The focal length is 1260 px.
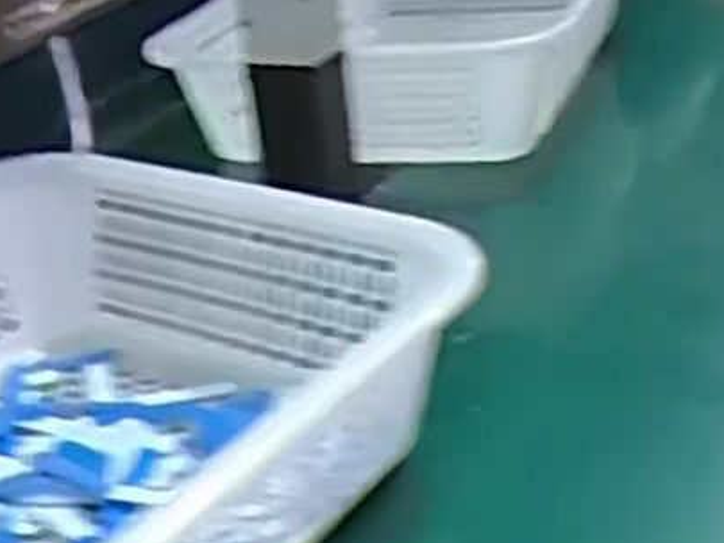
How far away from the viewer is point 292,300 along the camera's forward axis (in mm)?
540

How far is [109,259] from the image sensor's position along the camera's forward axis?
59.6 centimetres

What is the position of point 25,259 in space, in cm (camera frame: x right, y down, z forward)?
(-15.8, -0.6, 59.8)

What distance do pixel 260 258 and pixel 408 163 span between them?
25.9 centimetres

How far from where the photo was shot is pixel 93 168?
58.9cm

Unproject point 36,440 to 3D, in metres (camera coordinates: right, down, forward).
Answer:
(-0.133, 0.069, 0.524)

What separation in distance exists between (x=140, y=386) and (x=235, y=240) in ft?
0.251

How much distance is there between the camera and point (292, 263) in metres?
0.535

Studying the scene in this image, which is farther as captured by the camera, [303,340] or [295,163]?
[295,163]

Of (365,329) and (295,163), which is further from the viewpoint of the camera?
(295,163)

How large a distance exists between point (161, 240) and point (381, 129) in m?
0.227

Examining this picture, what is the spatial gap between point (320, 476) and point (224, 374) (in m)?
0.140

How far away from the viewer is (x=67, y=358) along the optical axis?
594 millimetres

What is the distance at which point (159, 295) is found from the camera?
584 millimetres

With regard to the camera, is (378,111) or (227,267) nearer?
(227,267)

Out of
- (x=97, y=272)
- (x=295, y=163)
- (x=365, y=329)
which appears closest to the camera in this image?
(x=365, y=329)

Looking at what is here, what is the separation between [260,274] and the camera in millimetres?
549

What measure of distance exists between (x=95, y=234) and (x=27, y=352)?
0.064m

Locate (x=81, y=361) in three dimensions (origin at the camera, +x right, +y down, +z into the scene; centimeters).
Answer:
(-12.8, 4.1, 58.4)

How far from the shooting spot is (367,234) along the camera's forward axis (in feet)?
1.668

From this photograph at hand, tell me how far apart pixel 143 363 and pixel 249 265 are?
78mm

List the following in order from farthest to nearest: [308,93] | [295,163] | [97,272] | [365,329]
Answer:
1. [295,163]
2. [308,93]
3. [97,272]
4. [365,329]

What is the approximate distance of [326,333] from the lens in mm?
531
